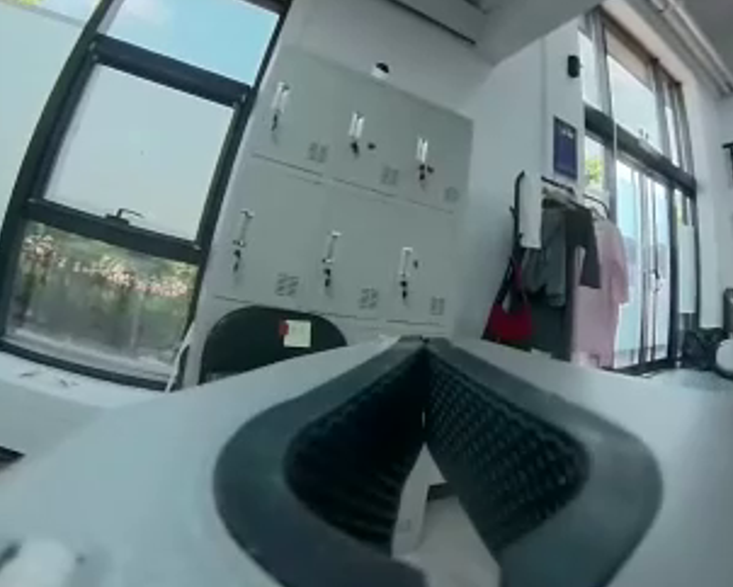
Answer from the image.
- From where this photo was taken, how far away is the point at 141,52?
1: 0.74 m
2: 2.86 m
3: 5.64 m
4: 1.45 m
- 4
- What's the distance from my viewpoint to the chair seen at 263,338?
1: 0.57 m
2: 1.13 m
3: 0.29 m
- 2
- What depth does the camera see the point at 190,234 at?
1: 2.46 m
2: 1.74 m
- 2
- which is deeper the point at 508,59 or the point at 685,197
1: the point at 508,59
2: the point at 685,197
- 2
